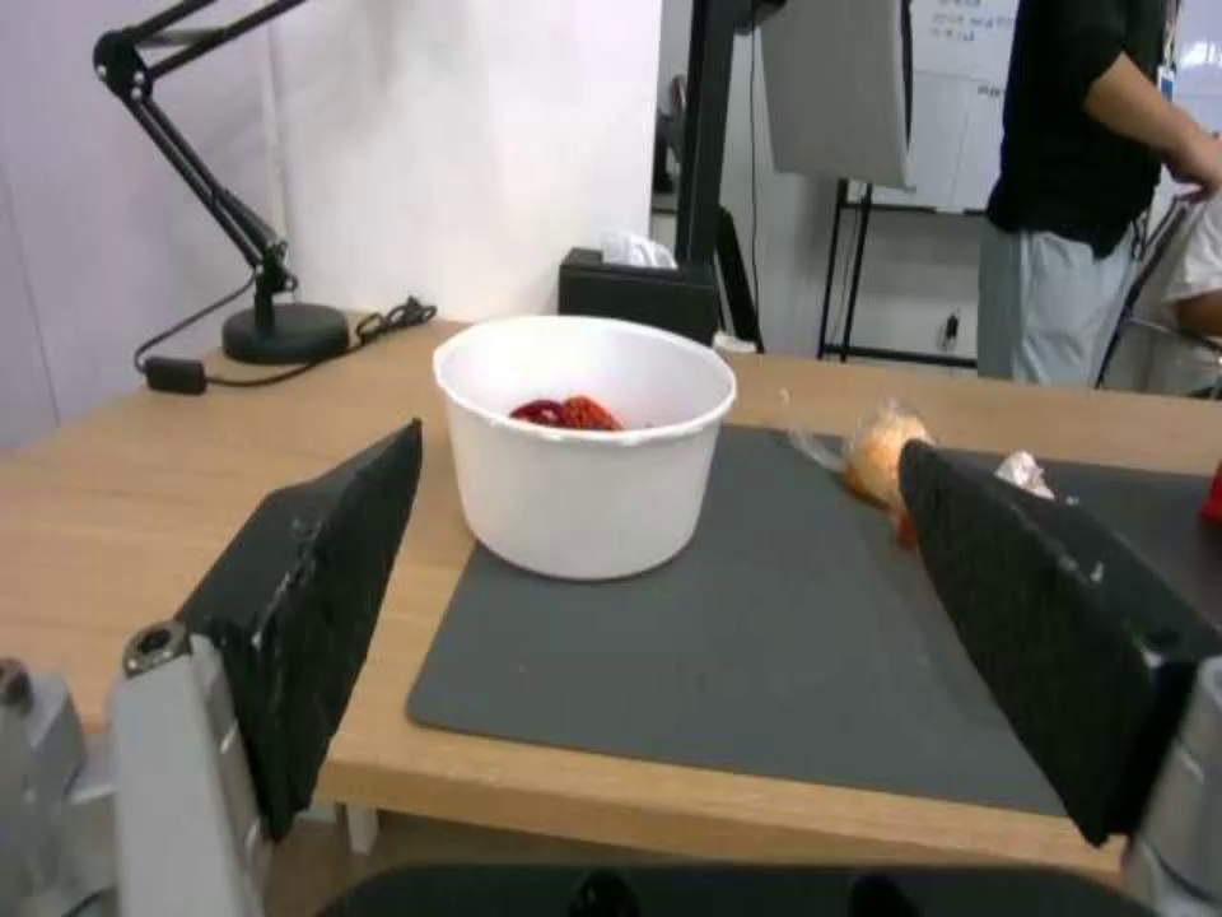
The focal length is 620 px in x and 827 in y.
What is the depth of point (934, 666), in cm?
38.2
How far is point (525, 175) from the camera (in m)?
0.865
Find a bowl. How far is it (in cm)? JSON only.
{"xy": [587, 447], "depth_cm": 38.1}
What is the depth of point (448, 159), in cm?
86.8
